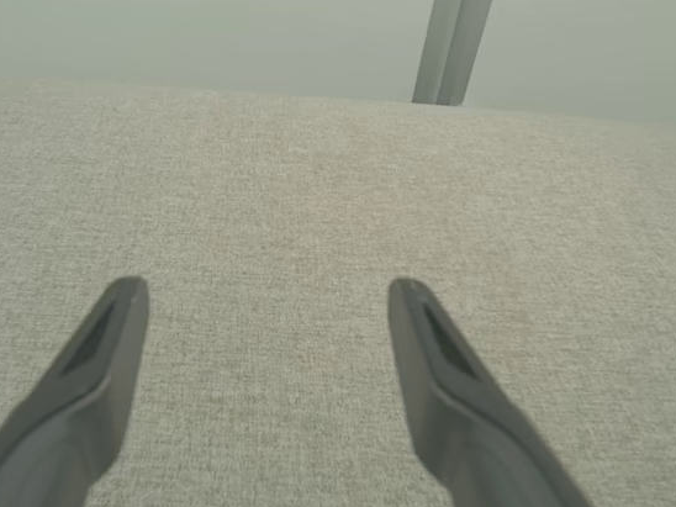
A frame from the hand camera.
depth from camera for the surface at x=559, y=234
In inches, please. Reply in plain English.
The camera sees the surface at x=559, y=234 at a depth of 12.2 inches.

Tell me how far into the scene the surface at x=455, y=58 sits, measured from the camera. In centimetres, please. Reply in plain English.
The distance between the lens and the surface at x=455, y=58 is 76.3 centimetres.

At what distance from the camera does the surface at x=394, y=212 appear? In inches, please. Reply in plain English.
The surface at x=394, y=212 appears at a camera distance of 12.1 inches.

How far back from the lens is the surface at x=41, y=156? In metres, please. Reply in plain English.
The surface at x=41, y=156 has a depth from the camera of 0.313 metres.

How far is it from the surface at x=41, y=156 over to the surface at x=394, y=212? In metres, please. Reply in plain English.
The direct distance between the surface at x=41, y=156 and the surface at x=394, y=212 works out to 0.193 metres.

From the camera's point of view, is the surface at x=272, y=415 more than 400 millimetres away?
nope

